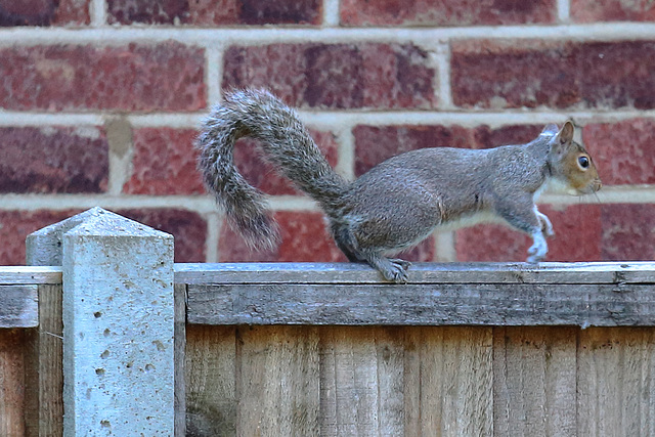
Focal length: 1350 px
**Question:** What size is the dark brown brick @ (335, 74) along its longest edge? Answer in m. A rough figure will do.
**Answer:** It's 0.2 meters long.

